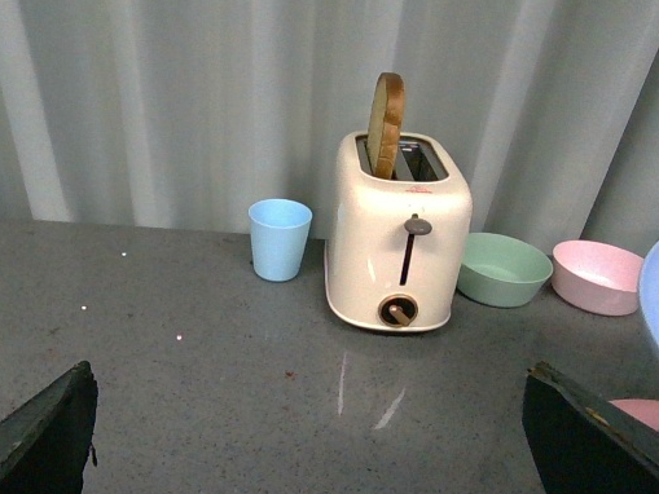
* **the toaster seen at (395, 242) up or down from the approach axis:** down
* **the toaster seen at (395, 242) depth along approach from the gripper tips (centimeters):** 36.8
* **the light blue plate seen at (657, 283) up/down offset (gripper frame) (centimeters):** down by 9.7
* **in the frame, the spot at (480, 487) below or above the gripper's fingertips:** below
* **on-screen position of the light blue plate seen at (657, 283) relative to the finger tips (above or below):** above
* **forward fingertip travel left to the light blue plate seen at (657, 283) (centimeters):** 19.7
